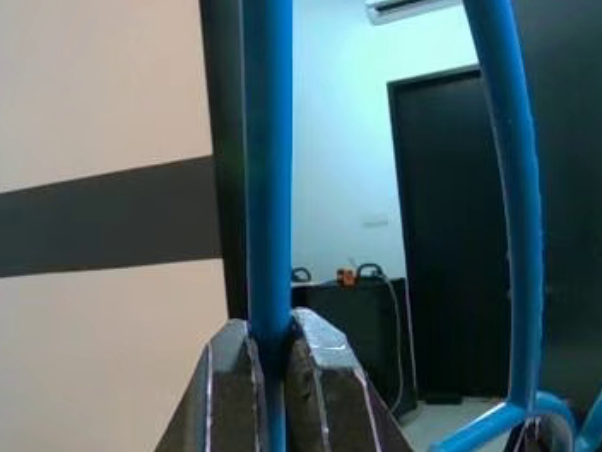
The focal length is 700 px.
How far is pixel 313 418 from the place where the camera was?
7.9cm

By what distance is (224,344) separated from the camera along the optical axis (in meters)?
0.091

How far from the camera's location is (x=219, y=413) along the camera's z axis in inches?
3.07

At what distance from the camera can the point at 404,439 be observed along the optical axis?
0.252ft

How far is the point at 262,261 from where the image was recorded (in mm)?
93

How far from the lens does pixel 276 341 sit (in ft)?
0.319

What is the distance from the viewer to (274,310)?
0.314ft

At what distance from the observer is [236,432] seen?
0.076 meters

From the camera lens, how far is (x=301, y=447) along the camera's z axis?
3.07 inches
